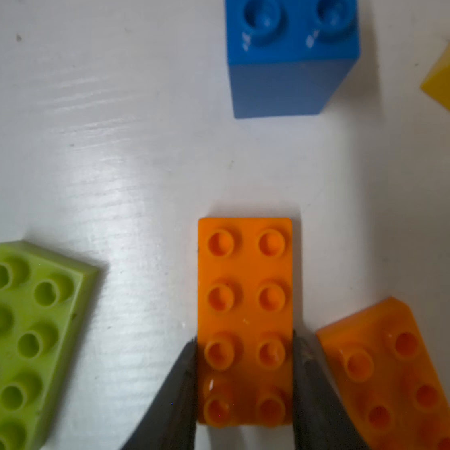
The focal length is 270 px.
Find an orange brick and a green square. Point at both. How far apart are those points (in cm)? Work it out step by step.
Orange brick: at (246, 247), depth: about 9.1 cm
Green square: at (25, 323), depth: about 9.3 cm
Gap across the image: about 8.0 cm
Depth gap = 9.3 - 9.1 = 0.2 cm
Straight-line distance = sqrt(gap across the image^2 + depth gap^2) = sqrt(8.0^2 + 0.2^2) = 8.0 cm
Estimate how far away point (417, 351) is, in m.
0.090
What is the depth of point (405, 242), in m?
0.103
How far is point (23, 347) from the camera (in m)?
0.091
